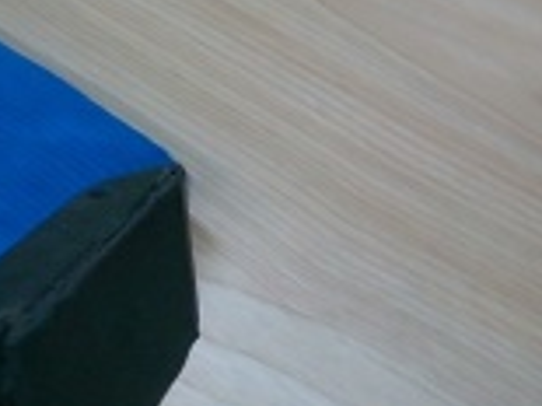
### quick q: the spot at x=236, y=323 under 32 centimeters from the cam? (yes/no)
Yes

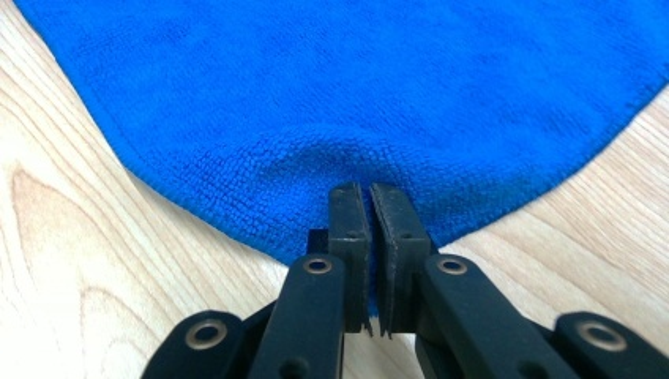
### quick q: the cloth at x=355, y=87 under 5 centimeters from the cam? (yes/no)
No

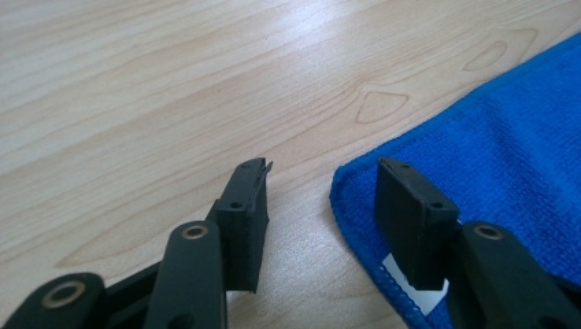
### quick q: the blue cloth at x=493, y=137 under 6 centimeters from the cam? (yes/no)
No

